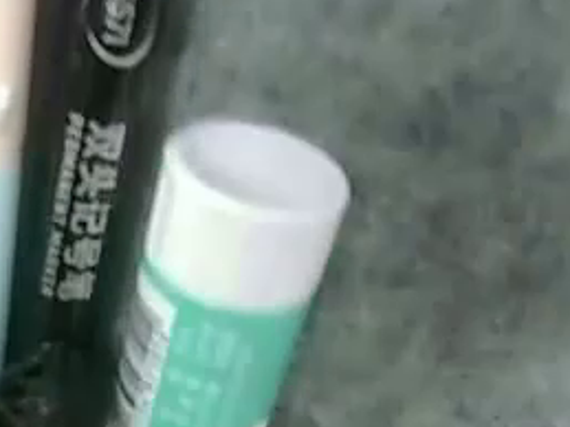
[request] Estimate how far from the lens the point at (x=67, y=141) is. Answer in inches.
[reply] Roughly 4.1 inches.
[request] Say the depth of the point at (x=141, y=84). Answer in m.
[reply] Roughly 0.103 meters.
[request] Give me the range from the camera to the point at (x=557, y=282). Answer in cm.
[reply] Roughly 12.4 centimeters.
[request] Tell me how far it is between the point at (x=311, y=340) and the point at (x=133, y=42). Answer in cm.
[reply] Roughly 4.6 centimeters.
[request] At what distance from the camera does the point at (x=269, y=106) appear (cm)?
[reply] Roughly 10.8 centimeters.
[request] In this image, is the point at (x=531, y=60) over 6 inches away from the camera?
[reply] No.
